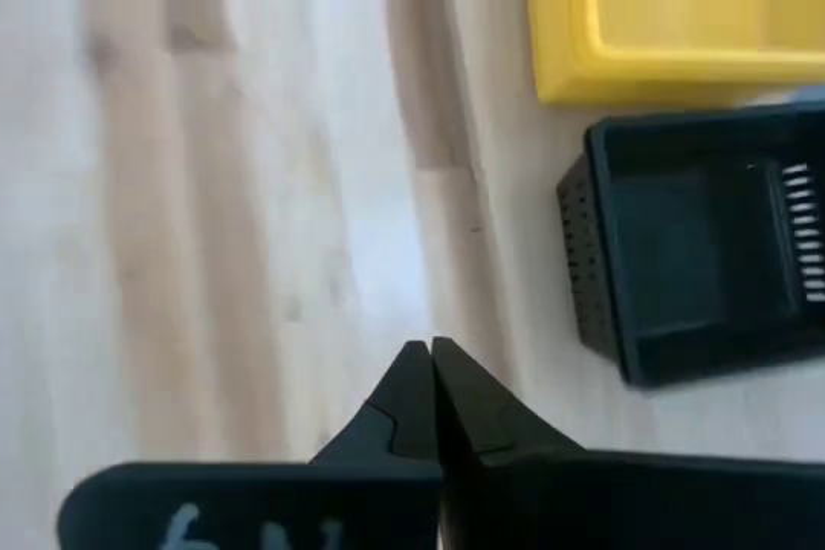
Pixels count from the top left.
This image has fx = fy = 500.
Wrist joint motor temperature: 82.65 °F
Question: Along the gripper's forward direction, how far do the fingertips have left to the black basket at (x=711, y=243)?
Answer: ~17.3 cm.

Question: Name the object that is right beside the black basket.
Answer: a yellow bin

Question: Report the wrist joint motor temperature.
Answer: 82.65 °F

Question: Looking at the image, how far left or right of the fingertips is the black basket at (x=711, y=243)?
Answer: 18.1 cm to the right.

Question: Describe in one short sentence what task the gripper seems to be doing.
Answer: The closed gripper is over a wooden surface near two containers, but the exact task is unclear.

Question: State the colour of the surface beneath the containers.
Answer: light wood brown

